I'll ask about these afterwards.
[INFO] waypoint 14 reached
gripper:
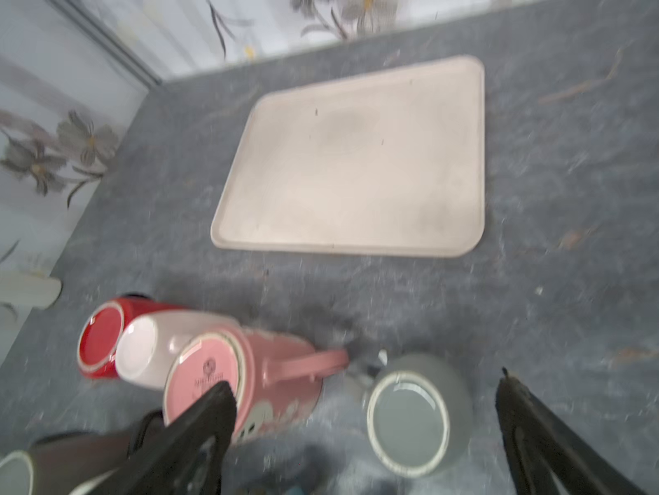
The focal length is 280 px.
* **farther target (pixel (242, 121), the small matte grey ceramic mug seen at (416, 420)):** pixel (242, 121)
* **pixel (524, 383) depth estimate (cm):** 23
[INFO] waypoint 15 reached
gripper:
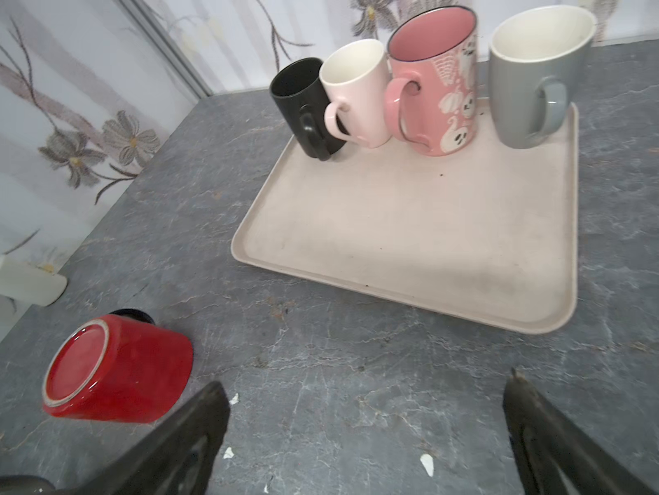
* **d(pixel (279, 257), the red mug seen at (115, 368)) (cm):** 18
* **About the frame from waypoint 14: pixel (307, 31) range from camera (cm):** 55
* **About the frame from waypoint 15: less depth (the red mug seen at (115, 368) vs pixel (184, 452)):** pixel (184, 452)
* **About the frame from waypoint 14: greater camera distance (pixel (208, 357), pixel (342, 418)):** pixel (342, 418)
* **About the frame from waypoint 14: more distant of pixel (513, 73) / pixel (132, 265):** pixel (132, 265)
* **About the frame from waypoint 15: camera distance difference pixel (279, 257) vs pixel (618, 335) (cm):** 18
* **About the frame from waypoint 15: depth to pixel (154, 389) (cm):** 31
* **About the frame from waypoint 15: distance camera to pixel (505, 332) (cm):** 22
